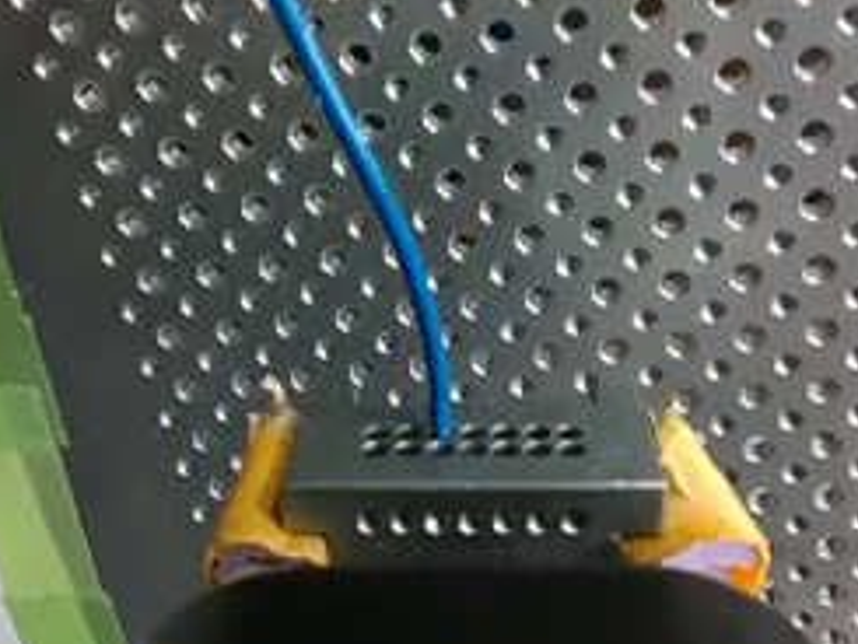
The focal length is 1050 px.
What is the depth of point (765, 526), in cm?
34.5
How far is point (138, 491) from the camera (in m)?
0.372
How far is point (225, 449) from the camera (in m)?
0.359
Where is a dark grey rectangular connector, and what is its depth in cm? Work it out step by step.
Location: (527, 495)
Opposite edges: (288, 484), (663, 484)
Size in the image = 663 - 288 = 375 px
True size ≈ 4.3 cm
Depth = focal length · true size / size in the image = 1050 · 4.3 / 375 = 12.0 cm
